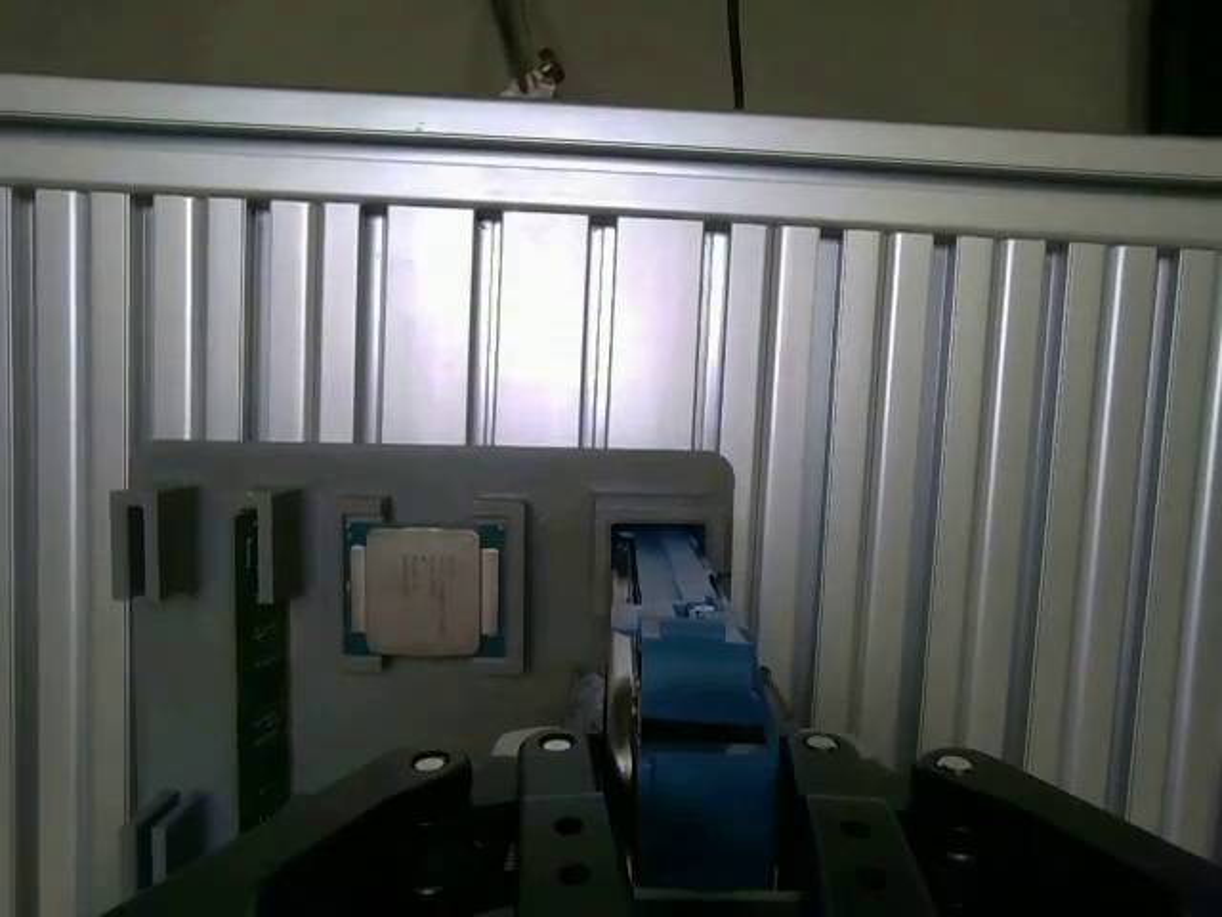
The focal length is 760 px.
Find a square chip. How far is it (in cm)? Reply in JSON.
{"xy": [422, 572], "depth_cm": 24.0}
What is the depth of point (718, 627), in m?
0.134
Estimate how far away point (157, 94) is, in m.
0.246
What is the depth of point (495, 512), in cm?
24.6
